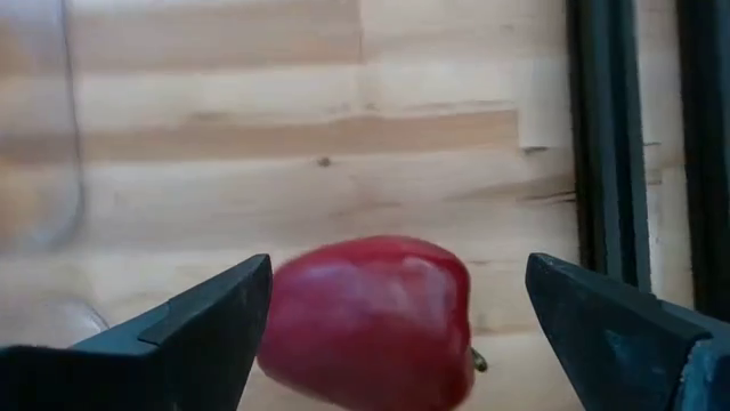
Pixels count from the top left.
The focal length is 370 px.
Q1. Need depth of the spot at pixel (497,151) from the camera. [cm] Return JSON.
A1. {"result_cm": 19.0}

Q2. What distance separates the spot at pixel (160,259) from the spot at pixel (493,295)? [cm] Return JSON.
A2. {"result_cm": 17.0}

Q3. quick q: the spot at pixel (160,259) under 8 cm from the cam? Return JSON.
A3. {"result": false}

